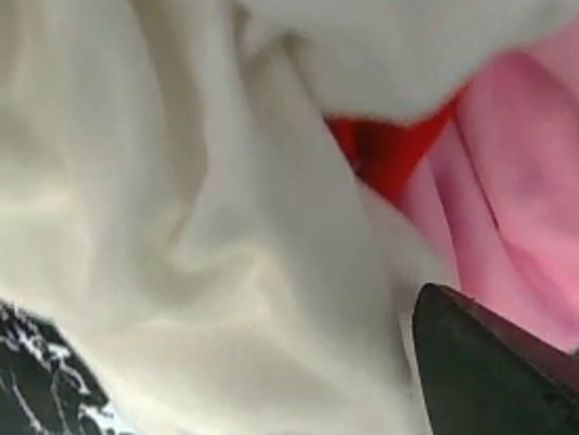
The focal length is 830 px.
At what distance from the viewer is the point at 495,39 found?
0.111 metres

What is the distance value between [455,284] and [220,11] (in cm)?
8.0

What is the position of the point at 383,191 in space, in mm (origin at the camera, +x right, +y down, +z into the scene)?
(18, -5, 162)

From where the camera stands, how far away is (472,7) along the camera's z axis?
0.110m

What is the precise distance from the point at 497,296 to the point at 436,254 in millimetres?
24

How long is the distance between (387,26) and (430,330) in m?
0.052

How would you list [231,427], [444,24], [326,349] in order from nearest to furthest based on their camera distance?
[444,24] < [326,349] < [231,427]

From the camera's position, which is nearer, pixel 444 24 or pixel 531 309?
pixel 444 24

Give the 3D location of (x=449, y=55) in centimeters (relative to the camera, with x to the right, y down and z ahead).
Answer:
(2.1, -2.2, 11.3)

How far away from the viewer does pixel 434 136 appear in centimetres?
16.0

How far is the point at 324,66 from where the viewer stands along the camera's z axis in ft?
0.404

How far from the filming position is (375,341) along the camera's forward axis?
0.159m

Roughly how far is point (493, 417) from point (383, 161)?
0.061 metres

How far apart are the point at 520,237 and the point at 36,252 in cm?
10.2

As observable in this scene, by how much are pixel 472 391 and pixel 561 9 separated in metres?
0.052

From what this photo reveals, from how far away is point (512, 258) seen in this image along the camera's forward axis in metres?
0.180

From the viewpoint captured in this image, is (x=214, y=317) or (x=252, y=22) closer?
(x=252, y=22)

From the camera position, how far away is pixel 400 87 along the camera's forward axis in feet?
0.387

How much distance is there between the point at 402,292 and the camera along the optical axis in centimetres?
16.1

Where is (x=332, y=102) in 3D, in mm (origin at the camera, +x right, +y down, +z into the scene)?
(6, -18, 128)

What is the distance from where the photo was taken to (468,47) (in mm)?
112

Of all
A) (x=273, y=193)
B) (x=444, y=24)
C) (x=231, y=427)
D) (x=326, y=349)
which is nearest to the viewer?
(x=444, y=24)
